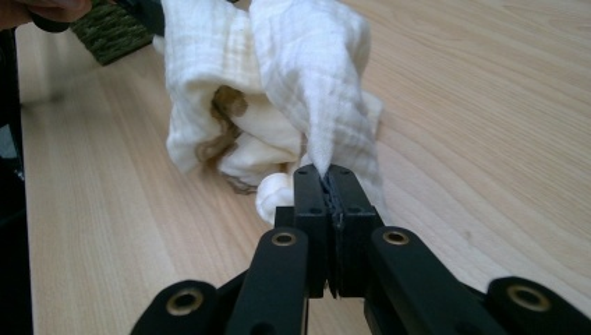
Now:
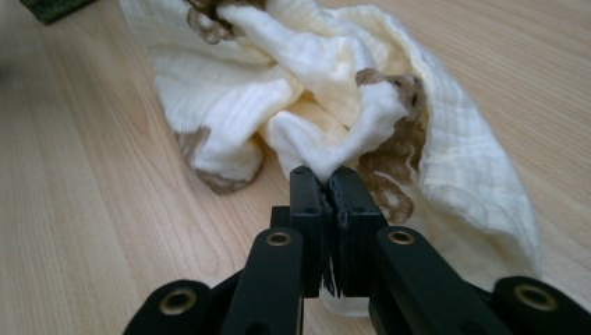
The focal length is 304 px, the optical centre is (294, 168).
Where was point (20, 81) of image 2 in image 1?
[80, 113]
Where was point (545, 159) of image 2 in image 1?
[534, 194]
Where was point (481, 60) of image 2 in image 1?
[479, 109]
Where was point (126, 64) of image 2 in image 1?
[172, 101]
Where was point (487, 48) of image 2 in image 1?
[484, 98]
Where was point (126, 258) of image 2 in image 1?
[174, 267]
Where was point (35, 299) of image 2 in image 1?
[96, 298]
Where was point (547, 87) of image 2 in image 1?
[535, 133]
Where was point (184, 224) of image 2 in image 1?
[224, 239]
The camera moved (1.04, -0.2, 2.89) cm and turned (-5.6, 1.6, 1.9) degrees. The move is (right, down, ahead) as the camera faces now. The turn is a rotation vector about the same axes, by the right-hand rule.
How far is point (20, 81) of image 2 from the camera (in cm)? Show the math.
Same point in image 1: (80, 113)
Lens distortion: small
With the camera's turn undone = (80, 113) rotated by (5.6, -1.6, -1.9) degrees = (60, 88)
Disparity in x = 60 − 20 = 40 px
Pixels from centre = 60 − 294 = -234 px
Depth = (focal length × move right − pixels from centre × move ahead) / disparity = (304 × 1.04 − (-234) × 2.89) / 40 = (316.16 − (-676.26)) / 40 = 992.42 / 40 = 24.8 cm
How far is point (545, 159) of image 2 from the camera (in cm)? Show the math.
Same point in image 1: (534, 194)
Lens distortion: small
With the camera's turn undone = (534, 194) rotated by (5.6, -1.6, -1.9) degrees = (520, 156)
Disparity in x = 520 − 545 = -25 px
Pixels from centre = 520 − 294 = 226 px
Depth = (focal length × move right − pixels from centre × move ahead) / disparity = (304 × 1.04 − 226 × 2.89) / (-25) = (316.16 − 653.14) / (-25) = -336.98 / (-25) = 13.5 cm
